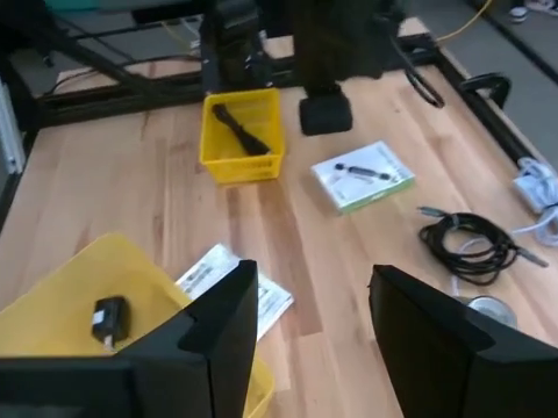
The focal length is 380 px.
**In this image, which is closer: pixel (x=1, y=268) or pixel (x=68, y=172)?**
pixel (x=1, y=268)

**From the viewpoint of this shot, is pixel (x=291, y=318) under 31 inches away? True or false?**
true

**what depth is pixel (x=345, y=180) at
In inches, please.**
roughly 20.2 inches

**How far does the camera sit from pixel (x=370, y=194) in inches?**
roughly 19.6 inches

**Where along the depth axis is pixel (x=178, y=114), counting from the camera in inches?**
roughly 26.3 inches

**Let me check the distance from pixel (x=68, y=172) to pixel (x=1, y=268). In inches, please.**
roughly 6.9 inches

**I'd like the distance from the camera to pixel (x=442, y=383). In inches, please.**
roughly 2.6 inches

